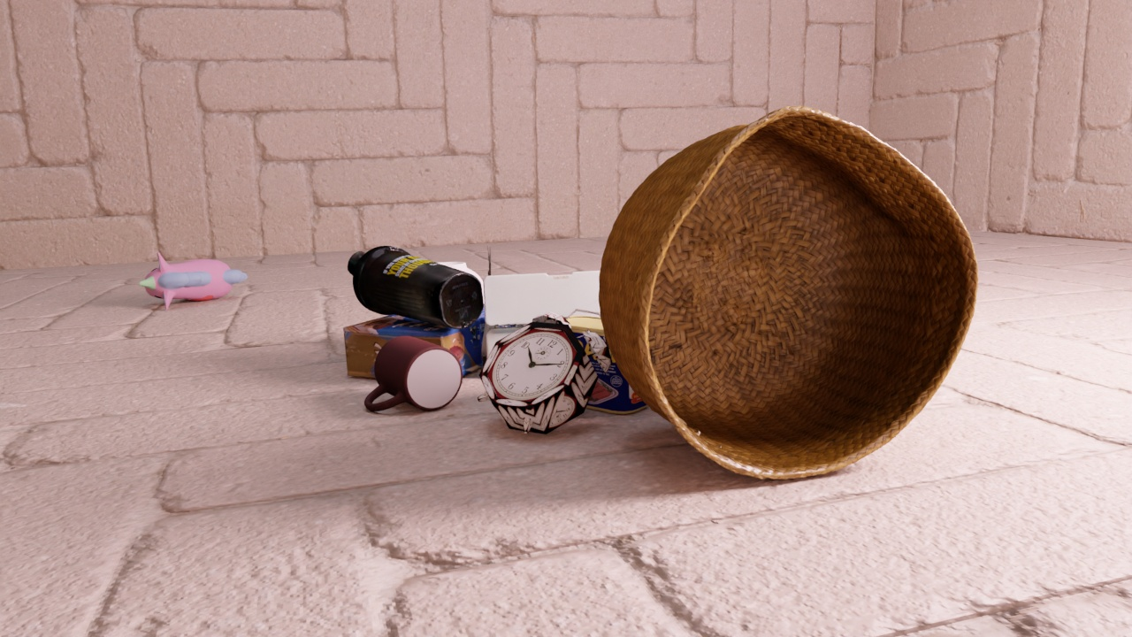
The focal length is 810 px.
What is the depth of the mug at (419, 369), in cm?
92.6
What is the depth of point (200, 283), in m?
1.707
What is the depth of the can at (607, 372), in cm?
90.9
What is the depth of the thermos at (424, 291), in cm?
106.5
